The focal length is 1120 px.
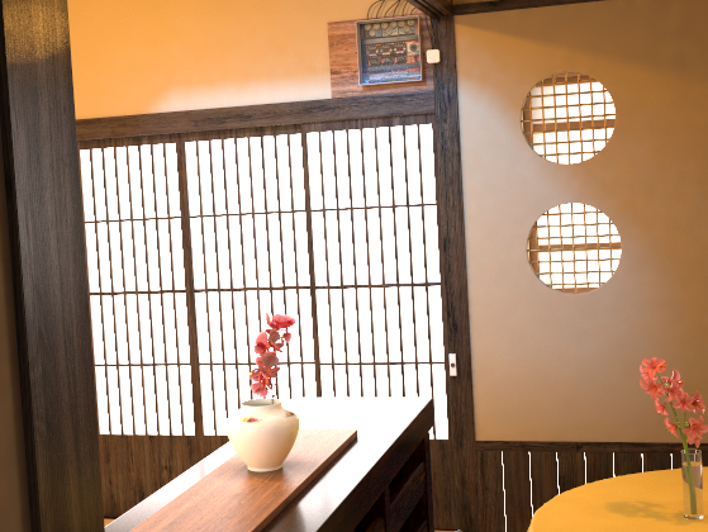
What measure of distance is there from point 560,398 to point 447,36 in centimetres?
176

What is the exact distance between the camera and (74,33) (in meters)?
5.70

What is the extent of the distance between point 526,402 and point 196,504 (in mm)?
2988

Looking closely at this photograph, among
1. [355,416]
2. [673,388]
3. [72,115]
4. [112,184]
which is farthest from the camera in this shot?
[112,184]

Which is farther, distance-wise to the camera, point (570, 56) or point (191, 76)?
point (191, 76)

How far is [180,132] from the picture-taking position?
5626 millimetres

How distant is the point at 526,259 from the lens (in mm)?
5256

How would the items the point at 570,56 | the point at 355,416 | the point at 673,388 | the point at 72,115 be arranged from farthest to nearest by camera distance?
the point at 570,56, the point at 355,416, the point at 673,388, the point at 72,115

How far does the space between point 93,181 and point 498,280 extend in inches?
85.0

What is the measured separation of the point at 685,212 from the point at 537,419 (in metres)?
1.16

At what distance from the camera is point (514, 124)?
5213mm

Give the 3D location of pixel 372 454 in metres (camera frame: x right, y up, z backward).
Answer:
(0.05, -0.51, -3.04)

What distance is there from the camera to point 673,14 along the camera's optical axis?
501cm

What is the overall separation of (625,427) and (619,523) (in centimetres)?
203

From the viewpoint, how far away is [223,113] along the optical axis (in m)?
5.54

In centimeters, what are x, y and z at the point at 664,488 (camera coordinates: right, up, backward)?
(96, -69, -357)

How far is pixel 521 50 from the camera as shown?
17.0ft

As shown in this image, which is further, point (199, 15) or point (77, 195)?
point (199, 15)

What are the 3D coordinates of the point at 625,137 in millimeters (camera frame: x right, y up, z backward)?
(1212, 577, -5103)

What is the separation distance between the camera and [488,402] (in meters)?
5.36

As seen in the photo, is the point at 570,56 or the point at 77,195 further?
the point at 570,56

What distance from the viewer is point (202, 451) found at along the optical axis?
5786 millimetres

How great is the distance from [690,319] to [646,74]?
111cm
